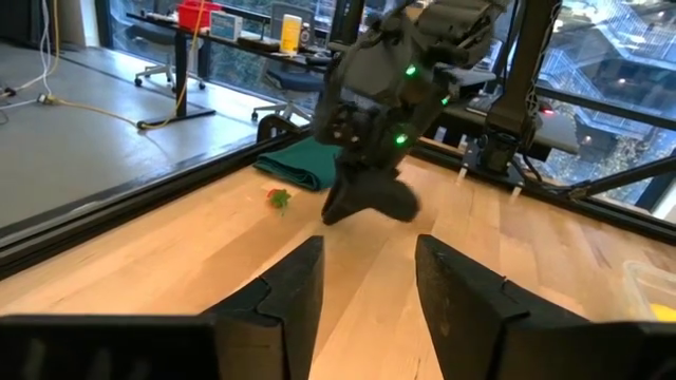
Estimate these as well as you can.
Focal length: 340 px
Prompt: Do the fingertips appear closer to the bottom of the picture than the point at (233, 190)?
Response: Yes

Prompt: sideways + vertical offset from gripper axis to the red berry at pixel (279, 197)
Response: 91 millimetres to the left, then 100 millimetres down

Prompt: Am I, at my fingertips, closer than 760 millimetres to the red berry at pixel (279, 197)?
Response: Yes

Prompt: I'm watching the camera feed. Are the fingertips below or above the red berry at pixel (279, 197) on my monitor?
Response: Below

